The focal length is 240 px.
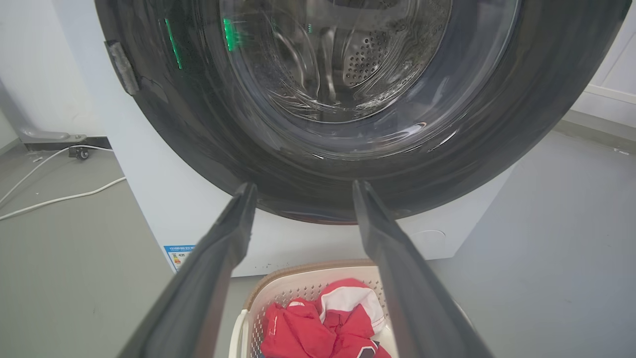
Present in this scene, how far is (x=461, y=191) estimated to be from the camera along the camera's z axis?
0.355 m

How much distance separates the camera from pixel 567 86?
271mm

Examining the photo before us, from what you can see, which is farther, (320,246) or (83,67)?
(320,246)

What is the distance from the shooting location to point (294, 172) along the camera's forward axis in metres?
0.327

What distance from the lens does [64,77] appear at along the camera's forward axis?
729 millimetres

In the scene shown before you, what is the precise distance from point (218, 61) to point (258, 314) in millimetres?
346

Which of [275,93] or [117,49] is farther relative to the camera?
[275,93]

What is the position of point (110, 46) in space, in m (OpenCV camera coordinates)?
(-0.184, -0.111, 0.208)

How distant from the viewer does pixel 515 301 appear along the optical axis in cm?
52.3

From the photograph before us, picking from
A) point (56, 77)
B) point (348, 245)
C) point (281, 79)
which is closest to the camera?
point (281, 79)

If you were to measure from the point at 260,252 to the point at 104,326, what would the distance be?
0.327m

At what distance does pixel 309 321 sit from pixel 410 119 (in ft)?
1.092

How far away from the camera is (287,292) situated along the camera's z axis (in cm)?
39.8

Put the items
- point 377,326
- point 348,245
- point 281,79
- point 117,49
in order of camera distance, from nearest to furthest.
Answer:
point 117,49 → point 281,79 → point 377,326 → point 348,245

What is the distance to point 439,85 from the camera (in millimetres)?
337

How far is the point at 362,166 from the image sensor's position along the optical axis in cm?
33.9

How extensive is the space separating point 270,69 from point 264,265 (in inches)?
14.30

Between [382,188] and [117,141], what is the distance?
0.349 metres

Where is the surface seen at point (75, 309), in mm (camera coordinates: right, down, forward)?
(-481, 274, 453)

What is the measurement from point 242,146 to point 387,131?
0.679ft

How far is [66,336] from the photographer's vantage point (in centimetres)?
41.5

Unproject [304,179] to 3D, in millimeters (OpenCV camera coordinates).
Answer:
(-17, 10, 333)

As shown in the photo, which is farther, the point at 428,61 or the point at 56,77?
the point at 56,77
